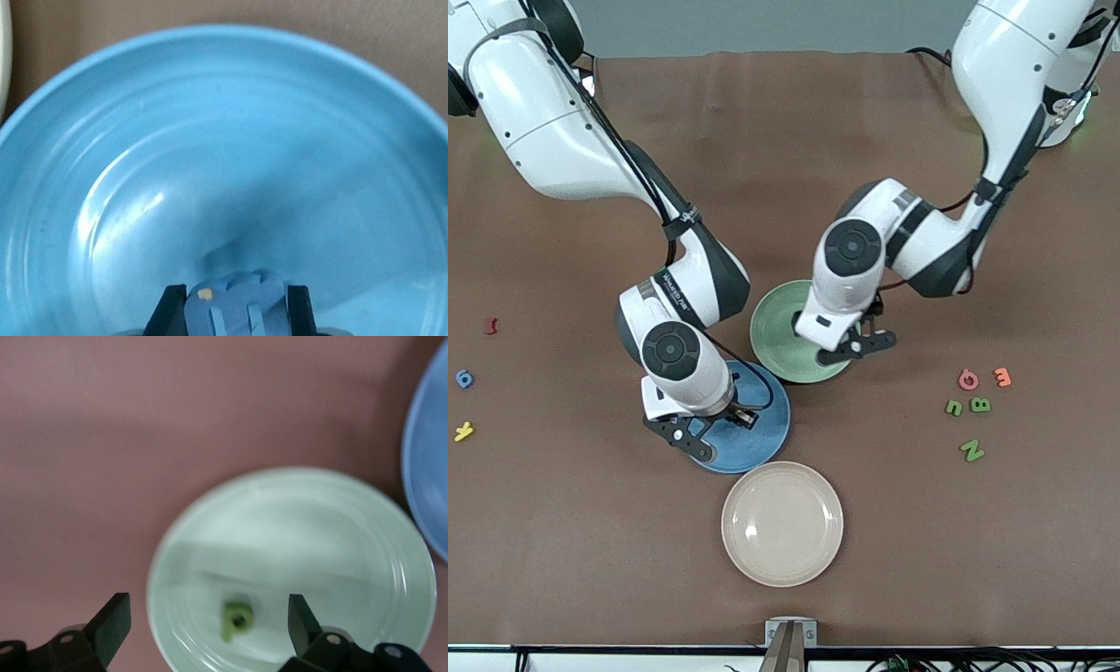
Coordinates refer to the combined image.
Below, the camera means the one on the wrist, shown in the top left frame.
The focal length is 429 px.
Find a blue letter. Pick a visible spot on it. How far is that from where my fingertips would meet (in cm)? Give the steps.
Where the fingertips would meet: at (235, 308), depth ≈ 16.4 cm
Blue letter: at (236, 305), depth ≈ 14.4 cm
Ahead = object depth - fingertip depth = 14.4 - 16.4 = -2.0 cm
Right of the fingertips ≈ 0.2 cm
Down from the fingertips ≈ -0.8 cm
Straight-line distance = √(ahead² + right² + down²) = √((-2.0)² + 0.2² + (-0.8)²) = 2.2 cm
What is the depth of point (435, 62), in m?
0.156
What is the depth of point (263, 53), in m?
0.141
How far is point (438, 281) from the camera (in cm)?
16.1
